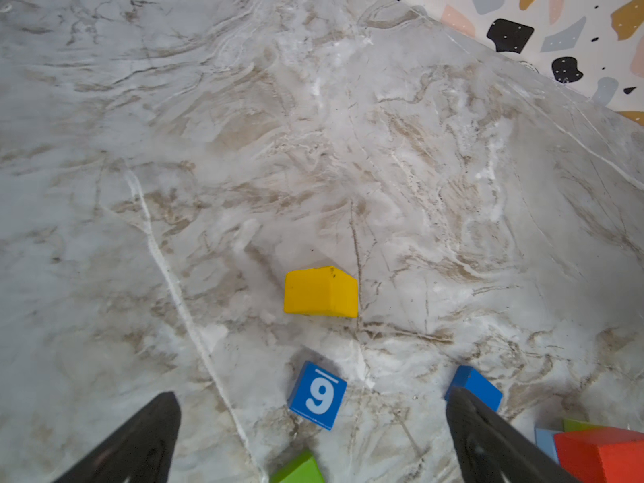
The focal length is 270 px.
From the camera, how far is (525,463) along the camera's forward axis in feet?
0.198

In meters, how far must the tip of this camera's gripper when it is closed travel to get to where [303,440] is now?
0.110

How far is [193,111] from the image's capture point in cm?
23.8

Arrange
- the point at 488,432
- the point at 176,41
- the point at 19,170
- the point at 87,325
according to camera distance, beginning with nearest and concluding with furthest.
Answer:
1. the point at 488,432
2. the point at 87,325
3. the point at 19,170
4. the point at 176,41

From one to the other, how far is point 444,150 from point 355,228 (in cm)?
14.0

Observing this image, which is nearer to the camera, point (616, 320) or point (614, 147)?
point (616, 320)

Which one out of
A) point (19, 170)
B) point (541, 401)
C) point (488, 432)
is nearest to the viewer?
point (488, 432)

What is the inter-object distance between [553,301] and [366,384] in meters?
0.206

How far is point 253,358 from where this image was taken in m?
0.185

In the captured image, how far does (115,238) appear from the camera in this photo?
0.622 ft

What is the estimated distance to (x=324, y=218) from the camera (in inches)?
9.22

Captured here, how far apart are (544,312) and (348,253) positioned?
196 millimetres

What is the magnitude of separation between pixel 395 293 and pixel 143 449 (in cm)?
19.2

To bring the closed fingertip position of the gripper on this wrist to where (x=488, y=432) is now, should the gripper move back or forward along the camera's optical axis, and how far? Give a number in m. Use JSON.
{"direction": "back", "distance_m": 0.021}

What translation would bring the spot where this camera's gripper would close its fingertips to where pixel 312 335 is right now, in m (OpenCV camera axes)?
(-0.004, 0.011, 0.108)

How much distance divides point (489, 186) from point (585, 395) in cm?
19.6

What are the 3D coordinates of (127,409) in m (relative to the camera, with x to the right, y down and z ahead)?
(-0.120, 0.096, 0.159)

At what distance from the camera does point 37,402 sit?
0.150 metres

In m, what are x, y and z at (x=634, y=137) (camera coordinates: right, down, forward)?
(0.427, -0.133, 0.390)

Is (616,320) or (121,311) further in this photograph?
(616,320)

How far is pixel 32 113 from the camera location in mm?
205

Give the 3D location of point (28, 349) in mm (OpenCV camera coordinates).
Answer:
(-179, 61, 157)

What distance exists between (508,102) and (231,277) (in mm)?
382

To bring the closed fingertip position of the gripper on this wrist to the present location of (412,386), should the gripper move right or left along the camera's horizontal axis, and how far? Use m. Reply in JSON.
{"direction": "right", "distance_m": 0.072}

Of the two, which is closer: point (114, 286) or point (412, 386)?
point (114, 286)

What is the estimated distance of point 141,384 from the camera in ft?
0.541

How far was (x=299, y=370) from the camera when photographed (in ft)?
0.622
